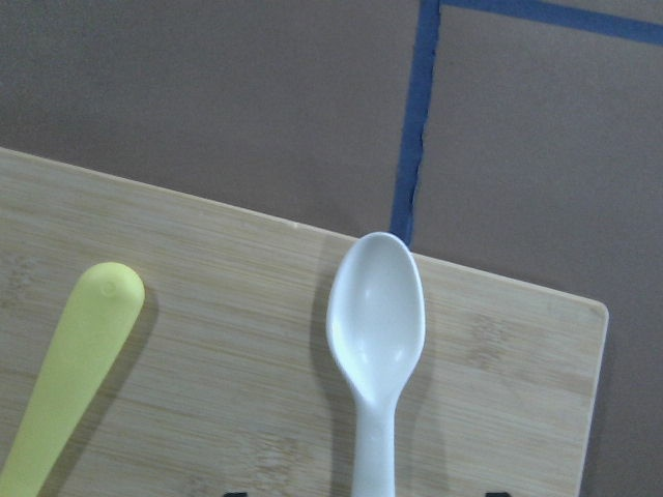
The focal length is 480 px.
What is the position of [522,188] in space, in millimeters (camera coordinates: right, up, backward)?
(79, 26, -200)

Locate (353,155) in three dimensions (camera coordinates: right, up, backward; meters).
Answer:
(0.009, 0.039, -0.197)

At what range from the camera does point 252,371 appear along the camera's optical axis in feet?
0.596

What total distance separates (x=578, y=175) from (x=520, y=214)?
31mm

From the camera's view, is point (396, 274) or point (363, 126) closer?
point (396, 274)

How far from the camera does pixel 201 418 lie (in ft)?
0.587

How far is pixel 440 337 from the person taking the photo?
18.5 centimetres

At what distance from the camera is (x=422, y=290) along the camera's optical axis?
176 millimetres

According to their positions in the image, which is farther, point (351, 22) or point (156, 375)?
point (351, 22)

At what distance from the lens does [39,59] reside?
195mm

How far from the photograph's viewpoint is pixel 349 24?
20.4 centimetres

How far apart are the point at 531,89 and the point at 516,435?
0.464 feet

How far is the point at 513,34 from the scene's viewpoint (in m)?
0.207

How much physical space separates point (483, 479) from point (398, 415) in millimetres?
40

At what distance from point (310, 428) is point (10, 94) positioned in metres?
0.178

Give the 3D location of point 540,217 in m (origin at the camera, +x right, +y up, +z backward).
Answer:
(0.086, 0.014, -0.199)

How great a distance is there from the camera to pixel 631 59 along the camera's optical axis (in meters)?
0.209

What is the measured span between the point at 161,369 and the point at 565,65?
0.207m

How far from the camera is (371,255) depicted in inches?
6.90

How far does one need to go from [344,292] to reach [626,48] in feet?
0.544
